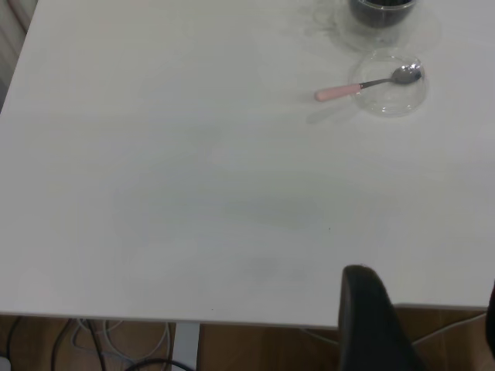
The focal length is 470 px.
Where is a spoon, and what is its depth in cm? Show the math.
Position in the image: (406, 75)
Opposite edges: (315, 93), (421, 71)
Apparent size = sqrt((421 - 315)**2 + (93 - 71)**2) = 108 px
Actual size ~ 12.6 cm
Depth = focal length * actual size / apparent size = 470 * 12.6 / 108 = 54.8 cm
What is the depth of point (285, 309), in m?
0.452
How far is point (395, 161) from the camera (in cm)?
51.2
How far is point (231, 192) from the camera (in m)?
0.505
